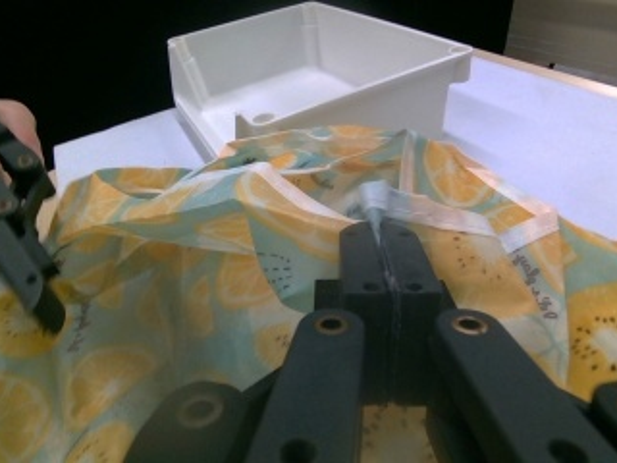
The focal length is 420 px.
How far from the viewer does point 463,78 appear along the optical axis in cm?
34.5

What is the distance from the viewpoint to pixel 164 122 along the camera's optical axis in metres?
0.529

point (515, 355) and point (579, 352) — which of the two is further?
point (579, 352)

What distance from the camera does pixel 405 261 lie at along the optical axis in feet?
0.288

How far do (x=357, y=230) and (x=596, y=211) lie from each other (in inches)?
10.01

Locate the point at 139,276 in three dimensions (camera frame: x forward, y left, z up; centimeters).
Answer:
(16.6, 6.5, -1.8)

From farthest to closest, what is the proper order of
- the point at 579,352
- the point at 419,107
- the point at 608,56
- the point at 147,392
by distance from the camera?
the point at 608,56
the point at 419,107
the point at 147,392
the point at 579,352

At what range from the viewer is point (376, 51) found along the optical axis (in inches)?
17.60

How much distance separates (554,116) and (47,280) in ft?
1.360

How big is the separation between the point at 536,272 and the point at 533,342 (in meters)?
0.029

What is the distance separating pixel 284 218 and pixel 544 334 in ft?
0.246

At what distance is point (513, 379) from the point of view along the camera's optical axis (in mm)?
56

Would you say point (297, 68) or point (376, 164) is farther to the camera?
point (297, 68)

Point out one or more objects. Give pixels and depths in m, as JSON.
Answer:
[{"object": "tray", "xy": [353, 95], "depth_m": 0.298}]

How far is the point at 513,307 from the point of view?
4.12 inches

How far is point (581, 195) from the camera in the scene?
0.293m

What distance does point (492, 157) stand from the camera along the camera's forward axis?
13.73 inches

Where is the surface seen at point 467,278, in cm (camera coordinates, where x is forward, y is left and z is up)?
(10.9, -4.3, -1.3)
